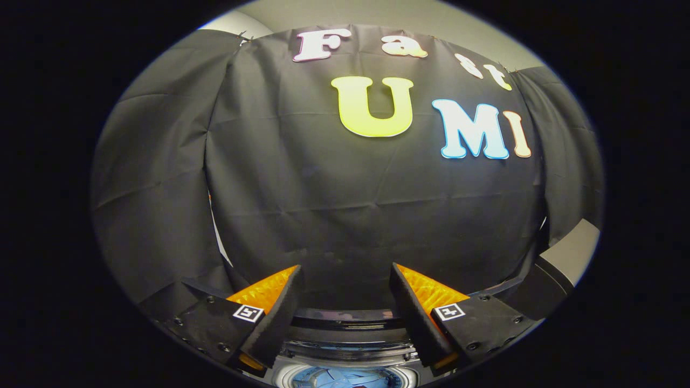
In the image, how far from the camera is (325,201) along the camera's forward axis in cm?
61.1

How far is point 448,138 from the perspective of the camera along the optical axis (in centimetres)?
59.2

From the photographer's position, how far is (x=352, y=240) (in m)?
0.64

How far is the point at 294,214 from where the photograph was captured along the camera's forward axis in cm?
59.3

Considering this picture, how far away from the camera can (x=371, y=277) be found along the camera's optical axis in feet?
2.19

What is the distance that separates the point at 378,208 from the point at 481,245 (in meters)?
0.56

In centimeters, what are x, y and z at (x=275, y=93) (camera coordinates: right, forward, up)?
(-28.3, 50.6, 47.1)

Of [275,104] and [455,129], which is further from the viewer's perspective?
[455,129]

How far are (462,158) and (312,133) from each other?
0.59 metres

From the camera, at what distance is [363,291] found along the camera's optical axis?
67.3cm

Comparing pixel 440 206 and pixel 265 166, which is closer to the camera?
pixel 265 166

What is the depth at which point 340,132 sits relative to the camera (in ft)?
1.94

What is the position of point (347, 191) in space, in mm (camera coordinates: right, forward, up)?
(-9, 616, 39)

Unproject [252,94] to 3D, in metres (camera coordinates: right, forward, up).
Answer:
(-0.373, 0.475, 0.468)

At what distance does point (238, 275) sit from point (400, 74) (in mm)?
1177

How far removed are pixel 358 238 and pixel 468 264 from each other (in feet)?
1.90

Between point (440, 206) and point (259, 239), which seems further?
point (440, 206)

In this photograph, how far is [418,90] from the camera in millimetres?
558

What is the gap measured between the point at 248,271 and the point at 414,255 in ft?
2.23

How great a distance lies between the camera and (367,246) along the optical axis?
0.65 metres

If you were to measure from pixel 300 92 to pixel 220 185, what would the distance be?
484 millimetres
